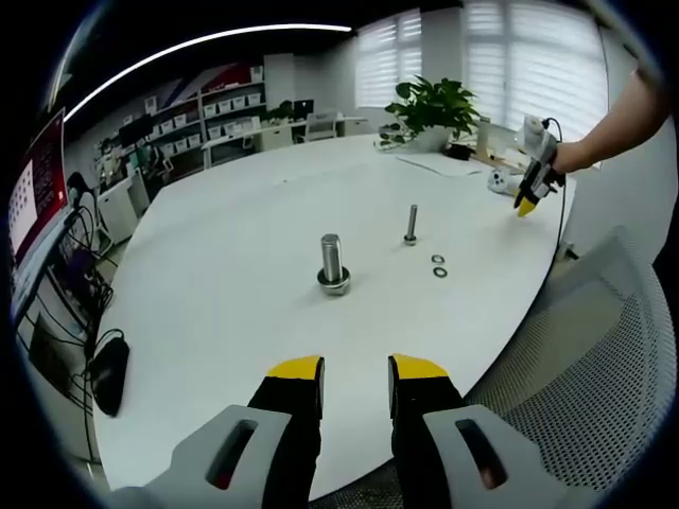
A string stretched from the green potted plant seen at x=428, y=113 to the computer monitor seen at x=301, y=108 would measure 333.2 cm.
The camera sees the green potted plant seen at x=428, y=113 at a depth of 77.9 cm.
